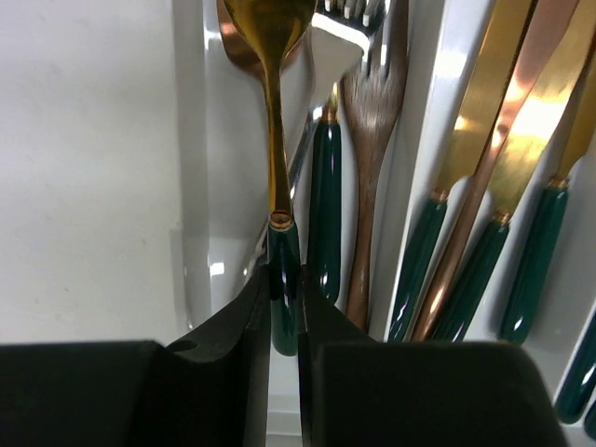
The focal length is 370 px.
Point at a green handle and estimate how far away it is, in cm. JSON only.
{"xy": [464, 298], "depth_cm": 16.6}
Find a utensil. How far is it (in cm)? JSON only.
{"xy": [551, 16], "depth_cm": 12.8}
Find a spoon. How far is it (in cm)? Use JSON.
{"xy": [272, 25], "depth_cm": 10.8}
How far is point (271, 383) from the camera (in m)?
0.196
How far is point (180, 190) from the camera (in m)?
0.160
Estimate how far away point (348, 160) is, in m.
0.147
